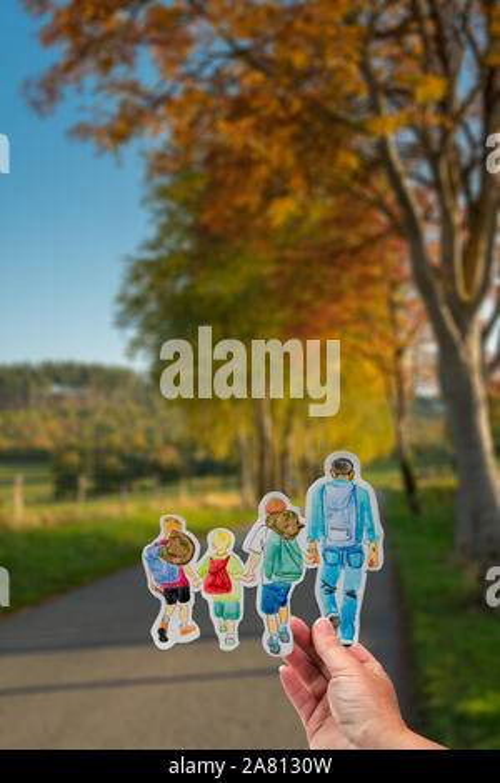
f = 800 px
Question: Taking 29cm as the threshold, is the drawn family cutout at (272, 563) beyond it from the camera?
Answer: Yes.

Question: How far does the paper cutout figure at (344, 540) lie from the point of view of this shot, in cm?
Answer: Maybe 57.0cm.

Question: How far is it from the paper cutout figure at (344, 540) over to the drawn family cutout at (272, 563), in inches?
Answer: Best guess: 2.2in.

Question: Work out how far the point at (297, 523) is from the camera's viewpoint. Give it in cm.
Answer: Depth: 58.2cm.

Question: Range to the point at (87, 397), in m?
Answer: About 0.689m from the camera.

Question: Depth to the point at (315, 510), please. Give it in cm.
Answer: 57.6cm.

